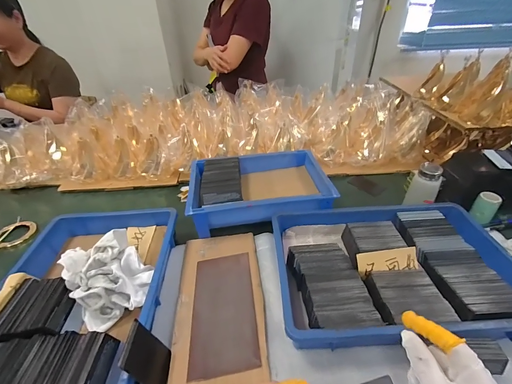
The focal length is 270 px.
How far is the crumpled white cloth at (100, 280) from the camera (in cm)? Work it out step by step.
Edge pixels: (68, 249), (112, 326)
True size ≈ 14.1 cm
Apparent size = √((112 − 68)² + (326 − 249)²) = 89 px
Distance from the camera = focal length × true size ÷ apparent size = 270 × 14.1 ÷ 89 = 42.8 cm
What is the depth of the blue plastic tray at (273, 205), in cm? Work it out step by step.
Edge pixels: (185, 214), (330, 180)
True size ≈ 34.3 cm
Apparent size = √((330 − 185)² + (214 − 180)²) = 149 px
Distance from the camera = focal length × true size ÷ apparent size = 270 × 34.3 ÷ 149 = 62.2 cm
